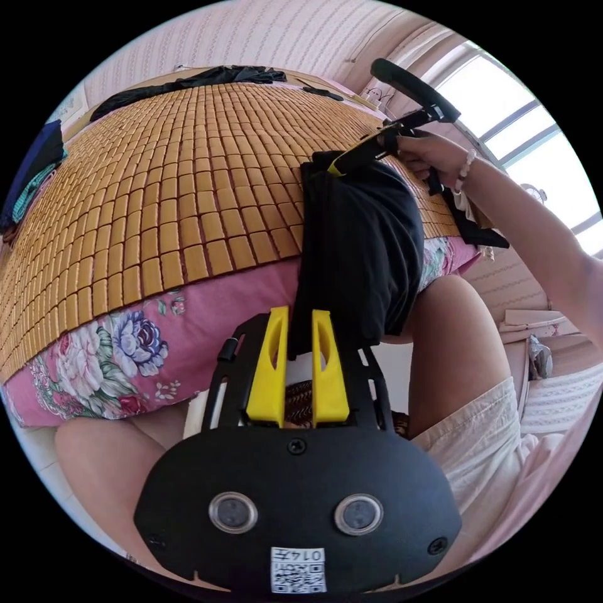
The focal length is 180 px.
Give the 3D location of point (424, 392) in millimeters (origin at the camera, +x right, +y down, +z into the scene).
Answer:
(208, 147, 242)

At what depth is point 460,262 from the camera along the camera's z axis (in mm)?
434

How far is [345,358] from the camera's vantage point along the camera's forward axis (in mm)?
84

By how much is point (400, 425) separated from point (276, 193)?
0.413 meters

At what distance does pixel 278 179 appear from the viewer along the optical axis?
22.4 centimetres

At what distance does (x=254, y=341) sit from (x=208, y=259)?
12.6cm

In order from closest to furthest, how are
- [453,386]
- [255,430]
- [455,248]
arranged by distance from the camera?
1. [255,430]
2. [453,386]
3. [455,248]

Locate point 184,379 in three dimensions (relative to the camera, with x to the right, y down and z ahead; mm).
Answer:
(-128, 77, 156)

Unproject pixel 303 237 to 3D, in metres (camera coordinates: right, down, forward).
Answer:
(0.000, -0.086, 0.206)

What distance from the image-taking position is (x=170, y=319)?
0.144 meters

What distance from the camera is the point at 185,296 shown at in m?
0.153

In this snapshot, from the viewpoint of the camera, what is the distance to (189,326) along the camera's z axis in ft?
0.498

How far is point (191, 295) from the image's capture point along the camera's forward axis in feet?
0.510

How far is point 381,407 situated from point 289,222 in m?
0.217

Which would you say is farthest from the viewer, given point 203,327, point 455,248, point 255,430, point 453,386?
point 455,248

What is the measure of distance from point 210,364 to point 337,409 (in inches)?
6.07

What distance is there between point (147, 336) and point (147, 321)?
0.015 meters

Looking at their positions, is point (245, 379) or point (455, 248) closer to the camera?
point (245, 379)

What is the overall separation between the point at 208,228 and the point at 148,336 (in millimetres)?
132

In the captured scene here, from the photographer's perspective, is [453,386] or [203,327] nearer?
[203,327]

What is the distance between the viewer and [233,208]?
189 mm

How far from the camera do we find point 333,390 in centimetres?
6.9
